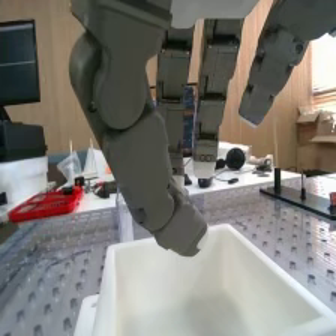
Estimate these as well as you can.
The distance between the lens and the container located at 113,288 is 5 inches.
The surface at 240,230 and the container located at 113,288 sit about 10 inches from each other.
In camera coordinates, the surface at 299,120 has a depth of 123 inches.
